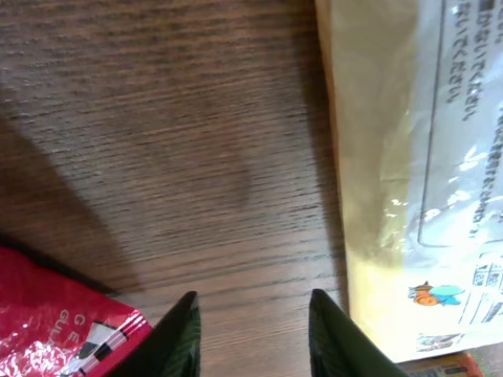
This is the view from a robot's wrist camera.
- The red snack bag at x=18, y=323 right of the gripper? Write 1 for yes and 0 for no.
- 0
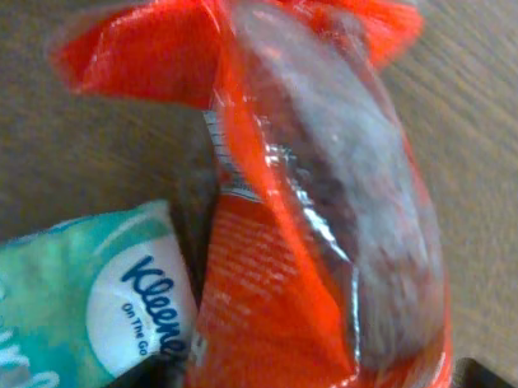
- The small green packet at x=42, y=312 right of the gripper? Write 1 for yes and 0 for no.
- 0
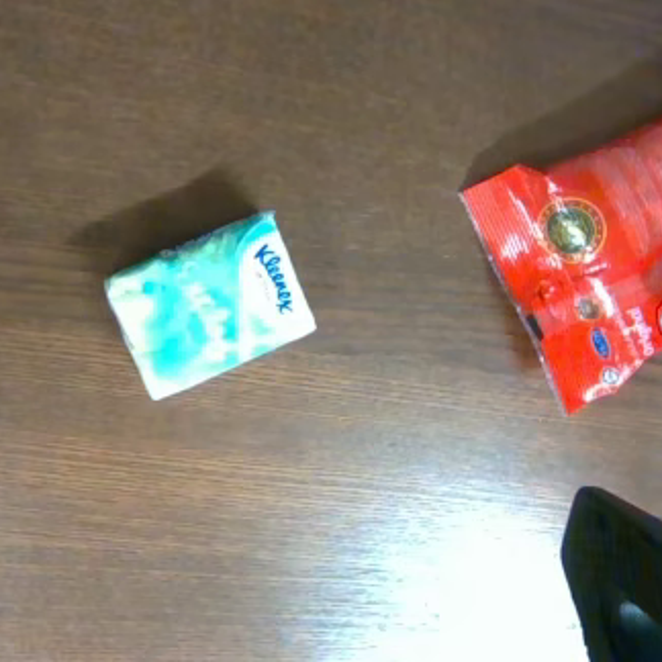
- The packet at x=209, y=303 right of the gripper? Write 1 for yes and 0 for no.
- 0
